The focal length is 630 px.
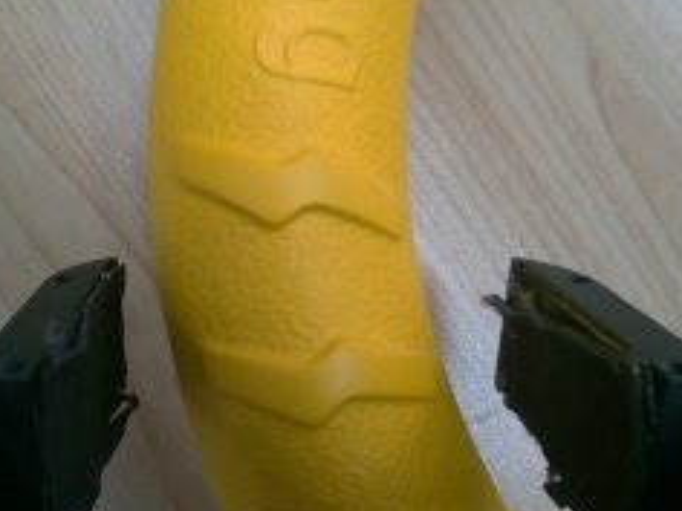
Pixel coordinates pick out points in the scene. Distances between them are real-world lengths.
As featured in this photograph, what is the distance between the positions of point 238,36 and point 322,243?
0.03 m

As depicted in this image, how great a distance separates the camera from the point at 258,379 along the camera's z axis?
0.08 meters

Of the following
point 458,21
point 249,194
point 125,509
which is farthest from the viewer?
point 458,21

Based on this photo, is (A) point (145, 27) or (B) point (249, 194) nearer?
(B) point (249, 194)

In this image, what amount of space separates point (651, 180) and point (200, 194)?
0.10m

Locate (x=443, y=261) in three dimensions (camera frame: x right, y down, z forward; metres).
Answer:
(0.020, 0.001, 0.131)

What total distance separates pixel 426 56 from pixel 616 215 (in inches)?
2.03

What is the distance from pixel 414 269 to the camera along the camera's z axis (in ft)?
0.30

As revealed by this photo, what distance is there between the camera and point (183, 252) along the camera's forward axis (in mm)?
84

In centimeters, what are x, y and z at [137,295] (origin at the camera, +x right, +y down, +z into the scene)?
(-3.9, 0.8, 11.6)

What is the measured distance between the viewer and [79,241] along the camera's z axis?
0.11 metres

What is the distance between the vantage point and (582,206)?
0.14m

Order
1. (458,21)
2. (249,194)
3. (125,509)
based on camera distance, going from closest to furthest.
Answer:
(249,194), (125,509), (458,21)

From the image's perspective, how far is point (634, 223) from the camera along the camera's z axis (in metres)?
0.14

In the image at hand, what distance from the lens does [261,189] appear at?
0.263 ft

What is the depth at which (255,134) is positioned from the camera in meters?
0.08

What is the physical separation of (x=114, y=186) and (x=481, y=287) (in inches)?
2.99

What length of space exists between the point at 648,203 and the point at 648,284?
17mm

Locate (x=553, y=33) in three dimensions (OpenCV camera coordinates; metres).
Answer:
(0.043, -0.046, 0.137)

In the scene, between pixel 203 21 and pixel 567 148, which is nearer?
pixel 203 21

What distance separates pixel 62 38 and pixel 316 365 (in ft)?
0.27

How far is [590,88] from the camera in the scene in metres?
0.14

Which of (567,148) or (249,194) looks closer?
(249,194)
